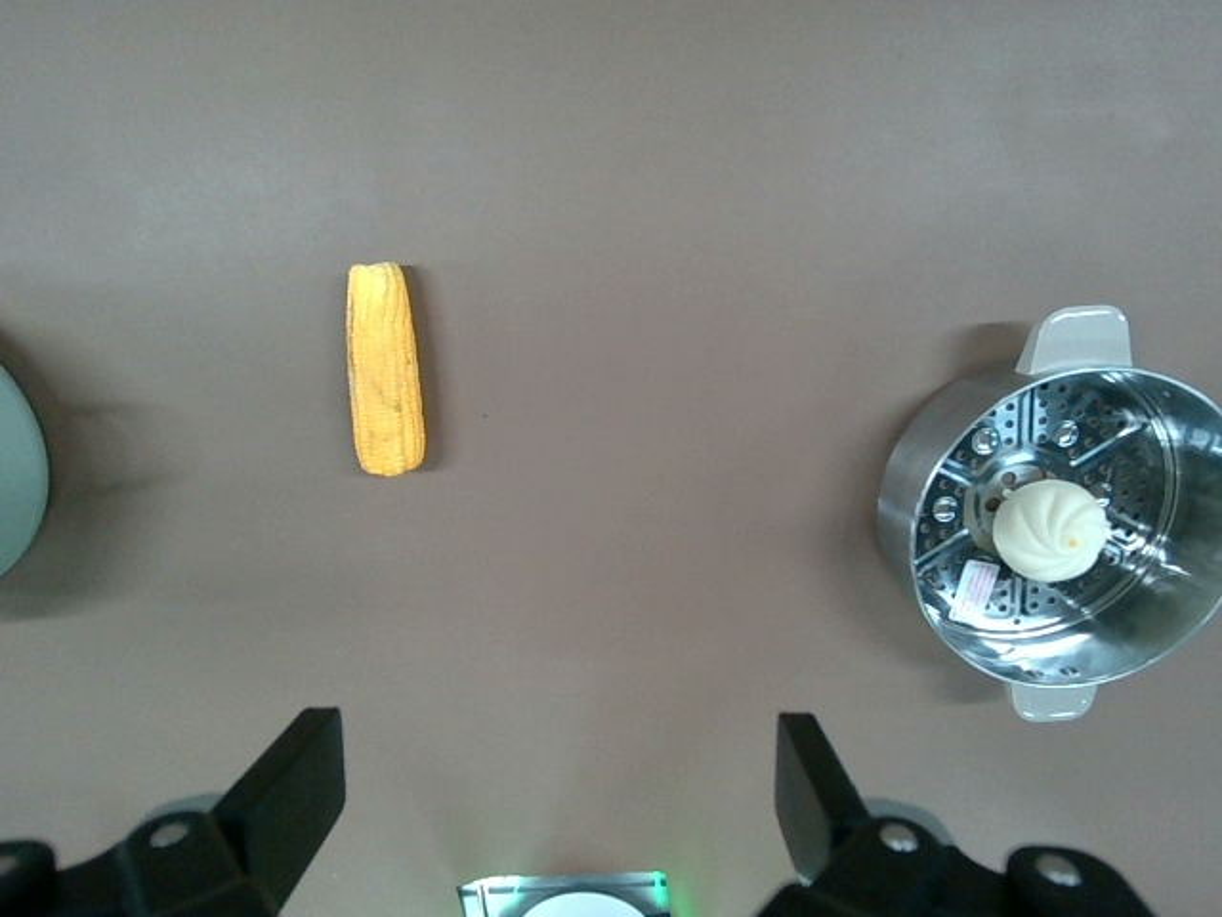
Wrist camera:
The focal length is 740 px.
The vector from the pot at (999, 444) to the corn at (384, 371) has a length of 47 centimeters.
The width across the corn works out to 5 centimeters.
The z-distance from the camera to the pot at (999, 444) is 58 centimeters.
